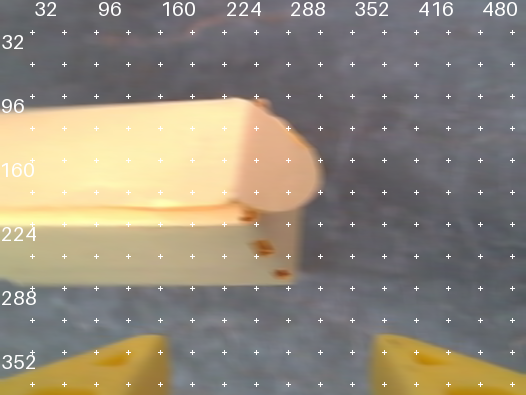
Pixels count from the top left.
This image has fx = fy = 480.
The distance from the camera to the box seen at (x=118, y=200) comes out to 0.137 m.
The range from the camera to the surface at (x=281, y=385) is 0.252 m.
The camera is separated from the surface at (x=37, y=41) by 0.411 m.
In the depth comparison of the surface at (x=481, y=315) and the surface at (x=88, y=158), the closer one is the surface at (x=88, y=158).
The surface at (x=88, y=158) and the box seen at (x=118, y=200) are 0.020 m apart.
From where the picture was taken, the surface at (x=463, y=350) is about 0.236 m away.
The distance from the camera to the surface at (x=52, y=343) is 0.294 m.
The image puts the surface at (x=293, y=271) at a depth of 0.223 m.
